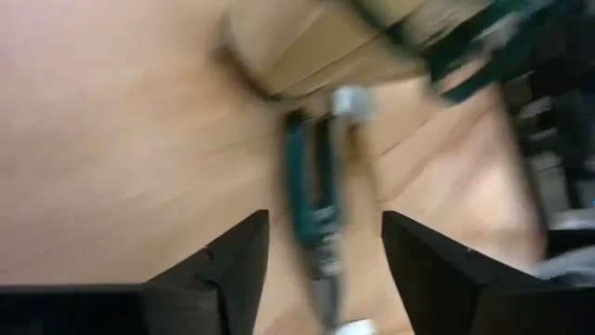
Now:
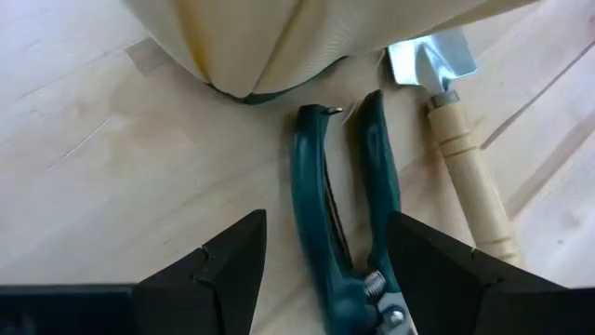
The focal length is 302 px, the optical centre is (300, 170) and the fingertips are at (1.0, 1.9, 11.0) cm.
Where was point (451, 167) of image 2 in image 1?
[364, 164]
